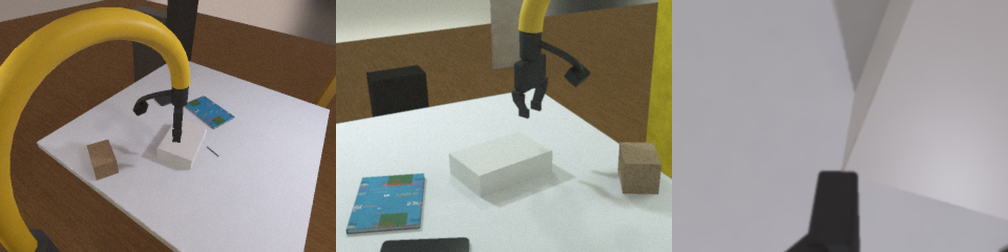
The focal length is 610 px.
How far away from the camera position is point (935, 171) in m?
0.21

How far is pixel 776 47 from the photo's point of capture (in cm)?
24.7

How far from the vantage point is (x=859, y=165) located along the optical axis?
8.53 inches

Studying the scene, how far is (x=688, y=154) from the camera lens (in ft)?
0.96

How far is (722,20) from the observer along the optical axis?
0.794ft

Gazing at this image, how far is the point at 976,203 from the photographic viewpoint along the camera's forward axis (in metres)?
0.22

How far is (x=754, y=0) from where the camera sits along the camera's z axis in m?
0.23

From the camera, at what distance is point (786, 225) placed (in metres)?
0.32
